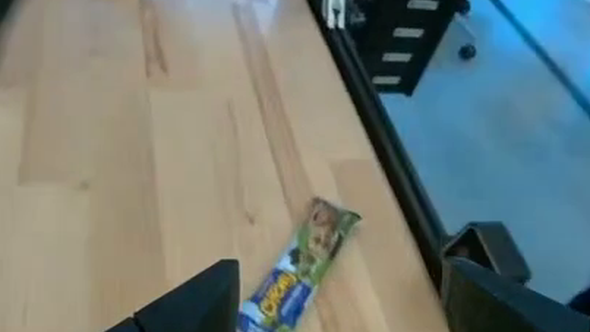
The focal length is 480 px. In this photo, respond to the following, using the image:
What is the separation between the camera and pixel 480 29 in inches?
97.42

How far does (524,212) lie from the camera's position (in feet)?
5.489

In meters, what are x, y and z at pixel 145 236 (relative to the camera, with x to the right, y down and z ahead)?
(-0.103, 0.048, 0.320)

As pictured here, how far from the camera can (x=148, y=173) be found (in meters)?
0.355

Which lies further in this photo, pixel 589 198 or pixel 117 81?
pixel 589 198

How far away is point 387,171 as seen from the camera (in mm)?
419

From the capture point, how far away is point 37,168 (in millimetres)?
336

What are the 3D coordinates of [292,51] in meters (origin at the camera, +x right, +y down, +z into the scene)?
(-0.004, -0.117, 0.499)

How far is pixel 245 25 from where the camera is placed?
0.510 m

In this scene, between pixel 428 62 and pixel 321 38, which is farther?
pixel 428 62

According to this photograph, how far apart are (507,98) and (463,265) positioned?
2236mm

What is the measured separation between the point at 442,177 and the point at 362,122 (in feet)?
4.351

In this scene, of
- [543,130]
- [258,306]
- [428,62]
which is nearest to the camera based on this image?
[258,306]

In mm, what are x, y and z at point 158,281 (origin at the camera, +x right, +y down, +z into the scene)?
(-89, 75, 301)

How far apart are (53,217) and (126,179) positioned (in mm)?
57

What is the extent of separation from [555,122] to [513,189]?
55.4cm

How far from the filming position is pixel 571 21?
9.176 ft

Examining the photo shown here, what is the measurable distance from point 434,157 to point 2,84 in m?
1.568

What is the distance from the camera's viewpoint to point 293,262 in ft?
1.024

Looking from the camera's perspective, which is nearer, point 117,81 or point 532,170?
point 117,81

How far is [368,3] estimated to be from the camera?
65.5 cm

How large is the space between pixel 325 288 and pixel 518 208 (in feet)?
5.122

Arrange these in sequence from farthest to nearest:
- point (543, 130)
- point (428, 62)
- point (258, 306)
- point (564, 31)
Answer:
point (564, 31) > point (543, 130) > point (428, 62) > point (258, 306)
